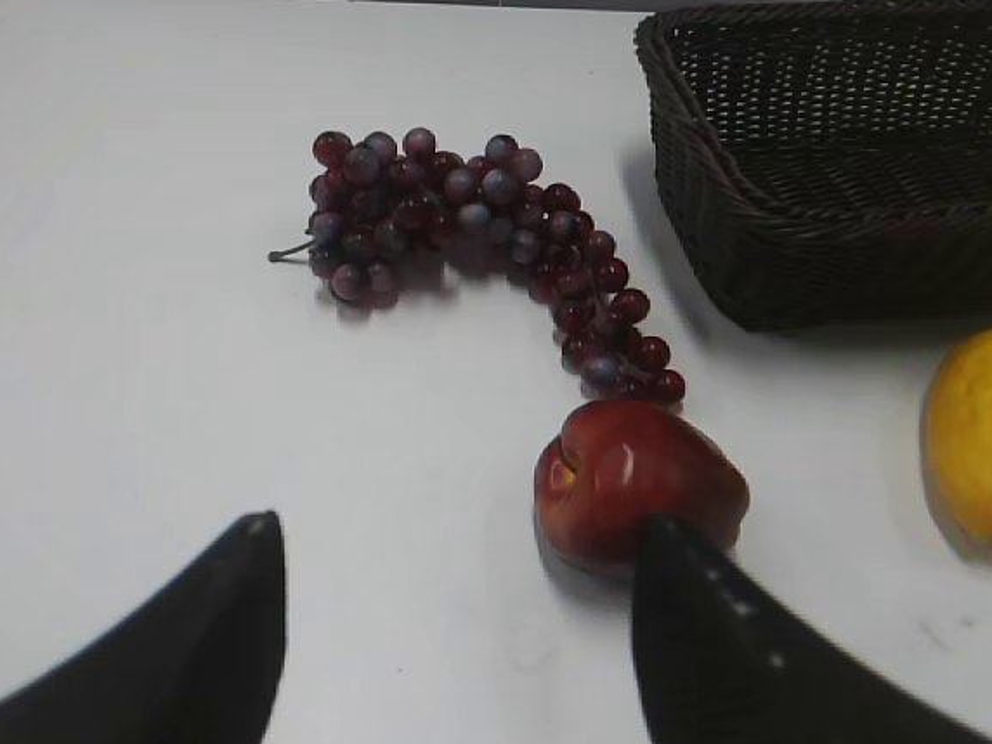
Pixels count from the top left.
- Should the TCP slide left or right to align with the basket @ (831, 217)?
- Going by the photo, right.
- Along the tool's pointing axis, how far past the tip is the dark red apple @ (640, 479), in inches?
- Still 7.4 in.
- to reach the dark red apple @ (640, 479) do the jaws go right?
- Yes
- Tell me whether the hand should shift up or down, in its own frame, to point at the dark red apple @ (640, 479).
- The gripper should go down.
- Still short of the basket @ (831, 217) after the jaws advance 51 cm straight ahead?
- No
